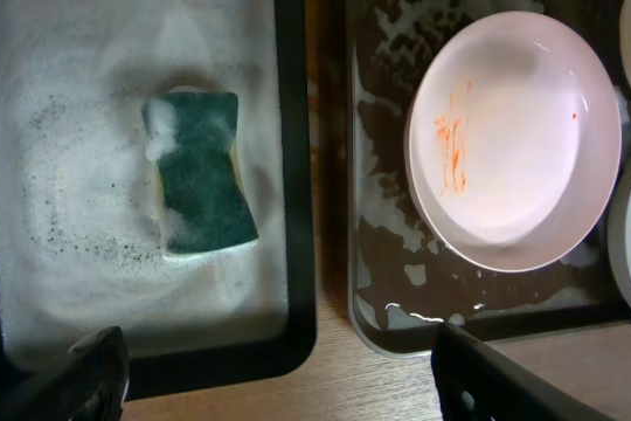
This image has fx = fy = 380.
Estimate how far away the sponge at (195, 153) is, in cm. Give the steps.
Actual size ~ 8.8 cm
Edge pixels: (186, 91), (210, 250)
Size in the image = sqrt((210 - 186)**2 + (250 - 91)**2) = 161 px
Distance from the camera = focal length * actual size / size in the image = 380 * 8.8 / 161 = 20.8 cm
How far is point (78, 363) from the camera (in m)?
0.07
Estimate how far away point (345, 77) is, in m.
0.26
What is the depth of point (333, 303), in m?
0.27
